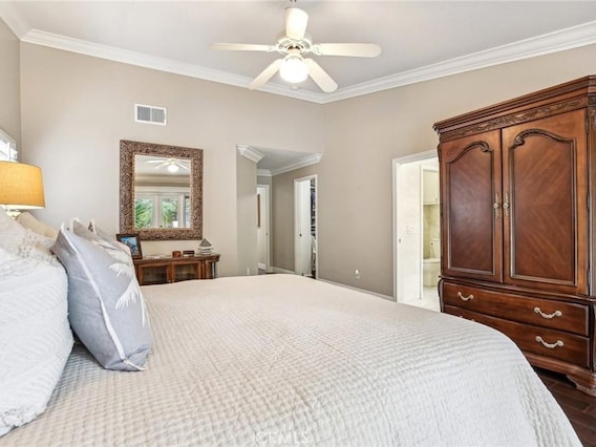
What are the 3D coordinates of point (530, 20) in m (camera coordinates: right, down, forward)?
(1.96, -1.71, 2.80)

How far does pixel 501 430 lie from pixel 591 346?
68.3 inches

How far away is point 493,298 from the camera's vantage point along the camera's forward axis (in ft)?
8.68

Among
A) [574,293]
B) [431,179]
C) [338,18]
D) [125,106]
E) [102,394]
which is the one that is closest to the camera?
[102,394]

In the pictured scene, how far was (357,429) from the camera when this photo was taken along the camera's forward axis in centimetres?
77

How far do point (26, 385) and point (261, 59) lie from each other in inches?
146

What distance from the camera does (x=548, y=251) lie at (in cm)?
235

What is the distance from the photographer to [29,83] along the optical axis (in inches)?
125

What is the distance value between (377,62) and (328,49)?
4.86ft

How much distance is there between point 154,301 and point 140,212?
2.30m

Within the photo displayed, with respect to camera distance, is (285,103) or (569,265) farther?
(285,103)

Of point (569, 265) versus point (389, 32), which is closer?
point (569, 265)

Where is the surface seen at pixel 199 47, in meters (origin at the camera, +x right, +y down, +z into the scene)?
(-1.02, -1.82, 3.43)

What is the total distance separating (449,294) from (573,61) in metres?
2.29

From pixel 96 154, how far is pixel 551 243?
4125 millimetres

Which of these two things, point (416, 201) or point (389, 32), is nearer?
point (389, 32)

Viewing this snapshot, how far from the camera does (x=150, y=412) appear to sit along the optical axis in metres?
0.69

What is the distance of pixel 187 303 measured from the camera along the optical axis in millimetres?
1631

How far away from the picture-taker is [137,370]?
896 millimetres

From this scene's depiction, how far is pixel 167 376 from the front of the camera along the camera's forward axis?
863mm

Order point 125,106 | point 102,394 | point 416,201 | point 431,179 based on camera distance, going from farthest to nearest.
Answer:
point 431,179, point 416,201, point 125,106, point 102,394

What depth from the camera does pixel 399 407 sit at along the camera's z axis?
0.85 meters

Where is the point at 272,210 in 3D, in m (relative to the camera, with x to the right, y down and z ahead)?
(-0.57, -0.29, 7.37)
